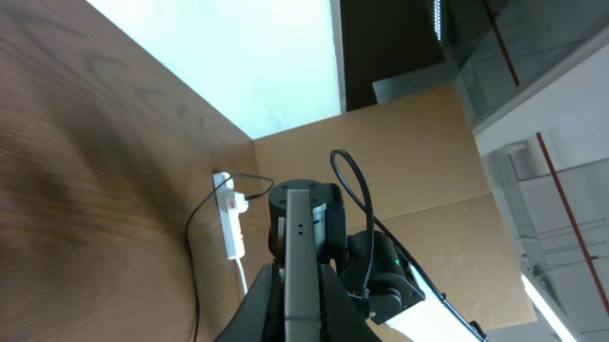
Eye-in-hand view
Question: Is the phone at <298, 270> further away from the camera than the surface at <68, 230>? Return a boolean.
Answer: False

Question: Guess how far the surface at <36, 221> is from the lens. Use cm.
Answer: 29.5 centimetres

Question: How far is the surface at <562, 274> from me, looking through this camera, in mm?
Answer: 2681 millimetres

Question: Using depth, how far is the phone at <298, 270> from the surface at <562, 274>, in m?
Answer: 3.540 metres

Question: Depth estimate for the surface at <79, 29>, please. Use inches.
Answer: 16.4 inches

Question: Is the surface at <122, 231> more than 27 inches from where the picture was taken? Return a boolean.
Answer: False

